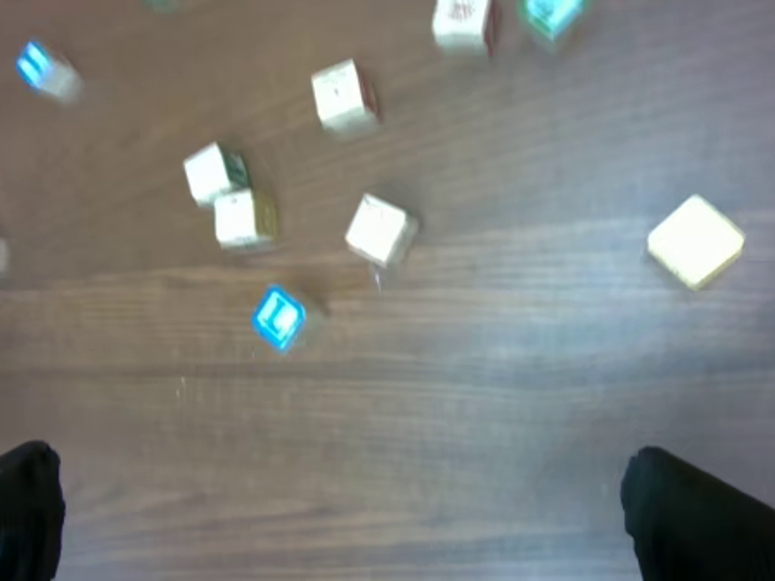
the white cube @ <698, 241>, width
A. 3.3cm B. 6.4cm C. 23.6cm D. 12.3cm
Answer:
A. 3.3cm
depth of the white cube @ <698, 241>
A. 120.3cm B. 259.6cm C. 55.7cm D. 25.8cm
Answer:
D. 25.8cm
